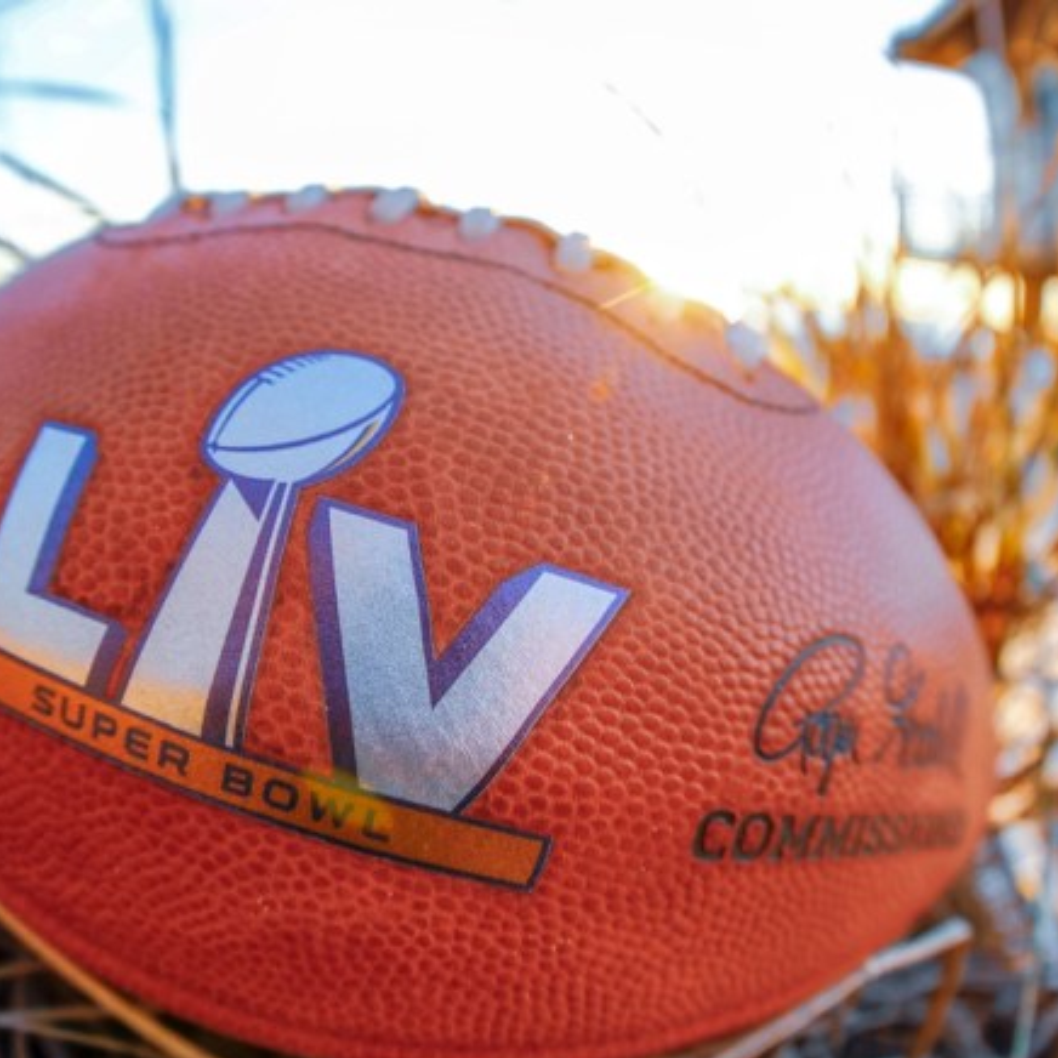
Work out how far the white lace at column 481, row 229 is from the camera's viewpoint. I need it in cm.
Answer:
It's about 29.7 cm away.
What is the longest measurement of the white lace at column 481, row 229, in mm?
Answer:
I'd say 143 mm.
